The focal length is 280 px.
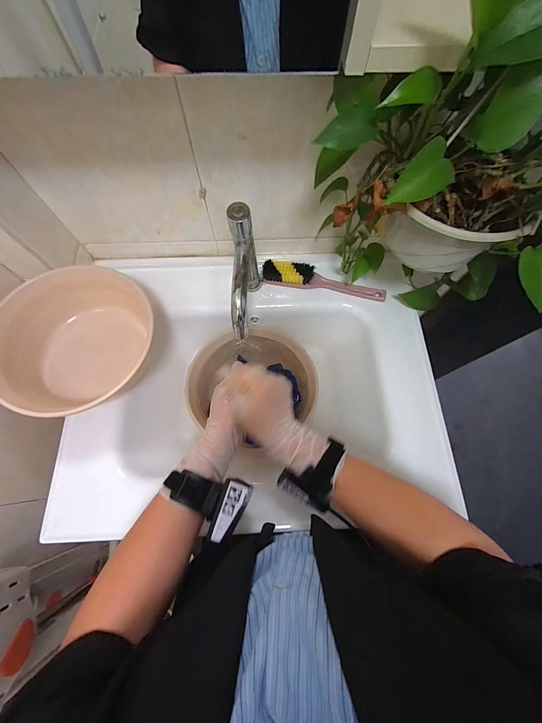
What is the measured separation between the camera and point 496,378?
1525 mm

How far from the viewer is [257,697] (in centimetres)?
16.3

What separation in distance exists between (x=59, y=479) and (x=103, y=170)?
441 millimetres

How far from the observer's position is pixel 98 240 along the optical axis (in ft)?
1.655

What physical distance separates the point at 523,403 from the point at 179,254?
1.826m

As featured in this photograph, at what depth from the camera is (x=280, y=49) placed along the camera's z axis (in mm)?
478

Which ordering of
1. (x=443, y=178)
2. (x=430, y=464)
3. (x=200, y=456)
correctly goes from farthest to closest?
(x=430, y=464)
(x=200, y=456)
(x=443, y=178)

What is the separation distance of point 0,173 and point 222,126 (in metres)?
0.284

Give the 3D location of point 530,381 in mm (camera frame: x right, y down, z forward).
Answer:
(1385, 107, 1492)

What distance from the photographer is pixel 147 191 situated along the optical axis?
1.350ft

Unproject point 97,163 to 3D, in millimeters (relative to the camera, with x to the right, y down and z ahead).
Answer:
(-230, -263, 371)

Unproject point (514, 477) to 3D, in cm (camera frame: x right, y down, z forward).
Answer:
(127.8, 60.8, 146.3)

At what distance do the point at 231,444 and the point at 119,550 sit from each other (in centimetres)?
15.6

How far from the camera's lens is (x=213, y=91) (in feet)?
1.007

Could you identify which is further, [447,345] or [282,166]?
[447,345]

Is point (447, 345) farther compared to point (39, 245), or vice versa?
point (447, 345)

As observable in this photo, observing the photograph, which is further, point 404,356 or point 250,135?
point 404,356

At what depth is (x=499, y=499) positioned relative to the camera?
1480 mm

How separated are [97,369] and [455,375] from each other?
1.821 m

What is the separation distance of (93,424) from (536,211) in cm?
62.3

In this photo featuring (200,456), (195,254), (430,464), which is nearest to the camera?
(200,456)

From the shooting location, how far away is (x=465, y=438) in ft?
5.245

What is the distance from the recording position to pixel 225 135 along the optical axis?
1.136 ft
